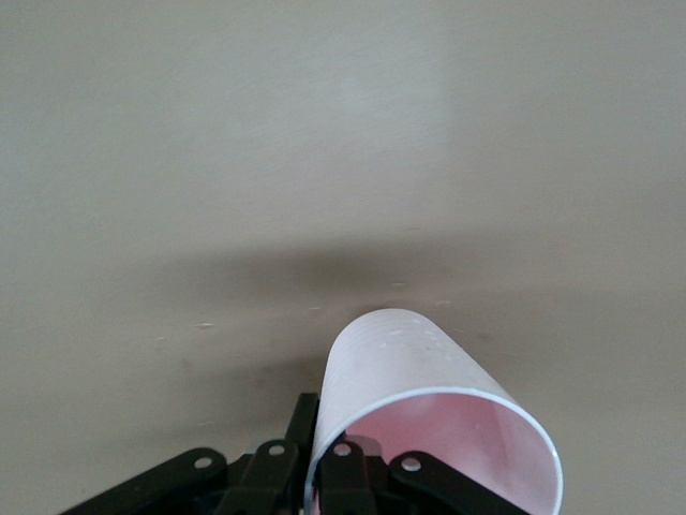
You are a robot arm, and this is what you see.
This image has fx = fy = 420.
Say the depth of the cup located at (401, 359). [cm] 15.0 centimeters or so.
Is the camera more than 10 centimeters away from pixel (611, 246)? yes
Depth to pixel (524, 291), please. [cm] 23.6 centimeters or so.
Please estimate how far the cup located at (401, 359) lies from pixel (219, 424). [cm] Best guess: 14.9 centimeters.
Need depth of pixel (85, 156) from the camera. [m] Maybe 0.213 meters.
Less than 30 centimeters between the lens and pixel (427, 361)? yes
